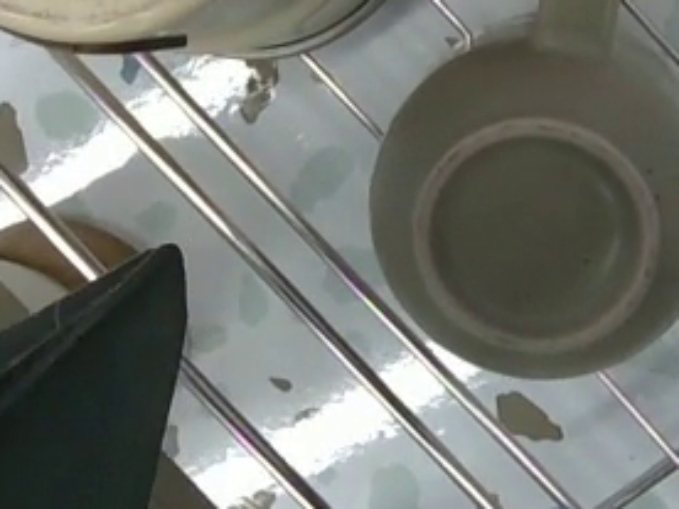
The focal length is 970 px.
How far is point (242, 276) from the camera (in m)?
0.257
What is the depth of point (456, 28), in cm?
23.4
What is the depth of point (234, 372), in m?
0.263
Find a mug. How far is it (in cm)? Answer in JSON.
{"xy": [544, 212], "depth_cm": 15.7}
